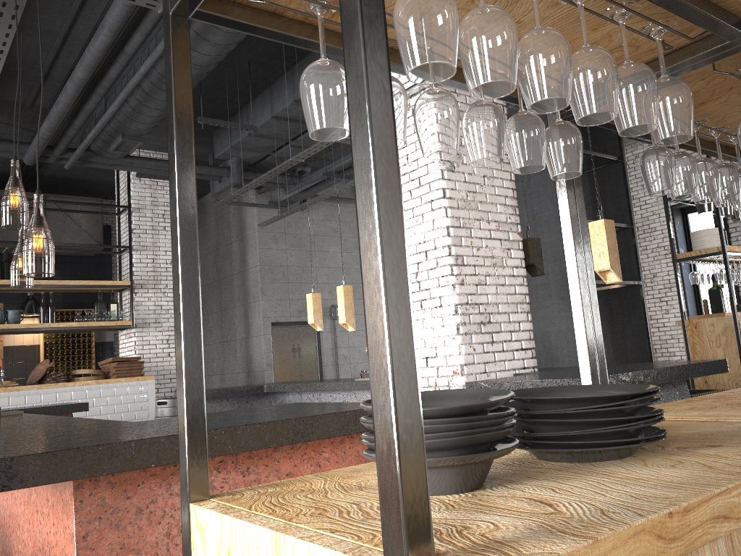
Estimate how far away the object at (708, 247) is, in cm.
759.3
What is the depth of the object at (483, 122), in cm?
149.0
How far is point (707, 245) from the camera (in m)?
7.58
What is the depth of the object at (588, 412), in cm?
125.3
